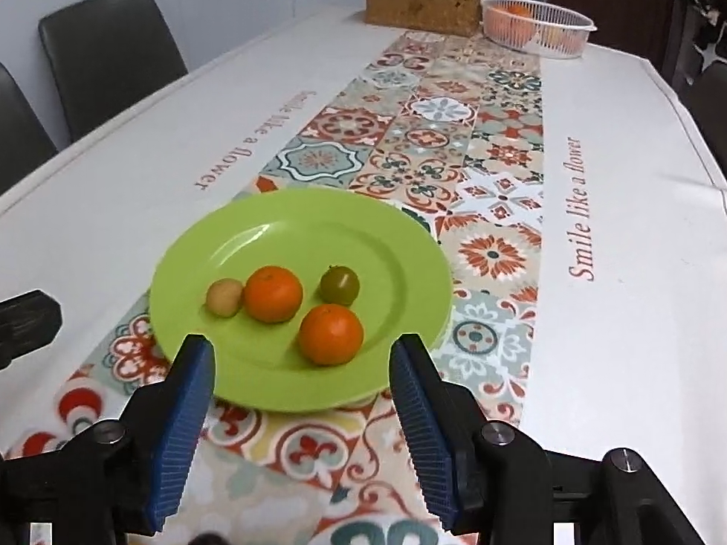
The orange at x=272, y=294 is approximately 40 mm in width.
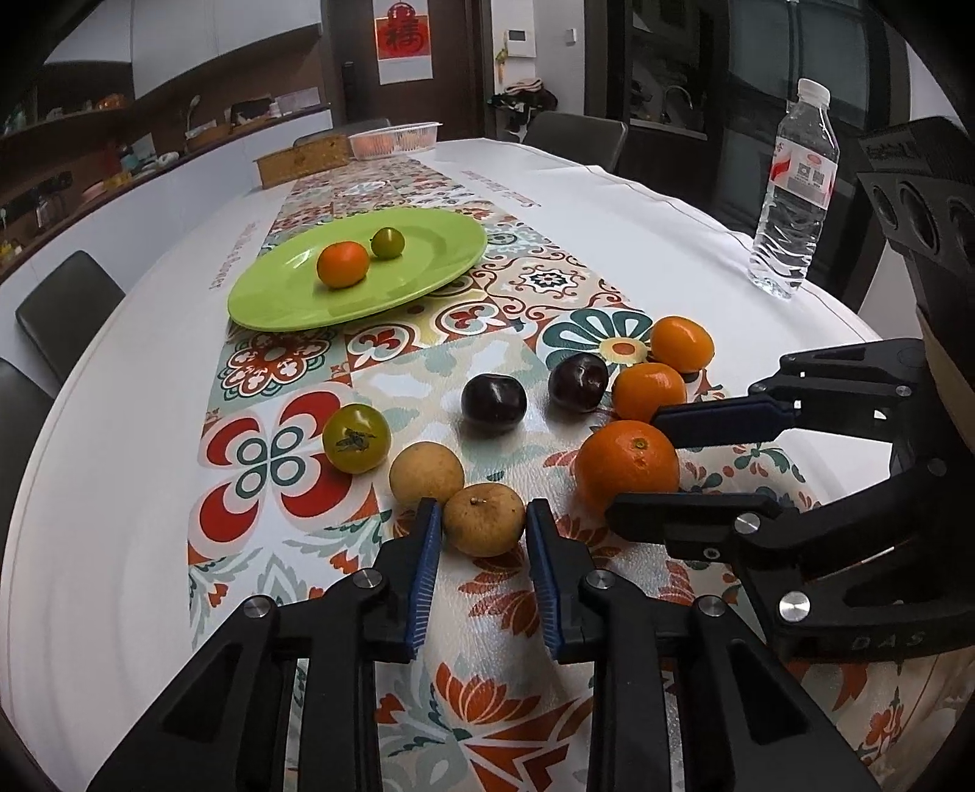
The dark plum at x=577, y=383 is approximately 26 mm in width.
